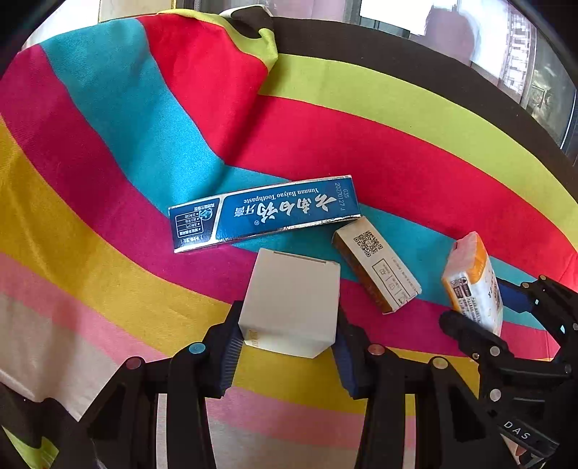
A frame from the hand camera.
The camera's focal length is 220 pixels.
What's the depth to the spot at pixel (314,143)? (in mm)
163 mm
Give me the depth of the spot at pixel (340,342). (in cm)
8.5 cm
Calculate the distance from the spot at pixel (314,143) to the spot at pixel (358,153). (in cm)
3.6 cm
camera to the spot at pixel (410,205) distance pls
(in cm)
16.1 cm
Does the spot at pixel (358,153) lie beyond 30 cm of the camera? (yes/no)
No
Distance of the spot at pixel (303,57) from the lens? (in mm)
127 mm
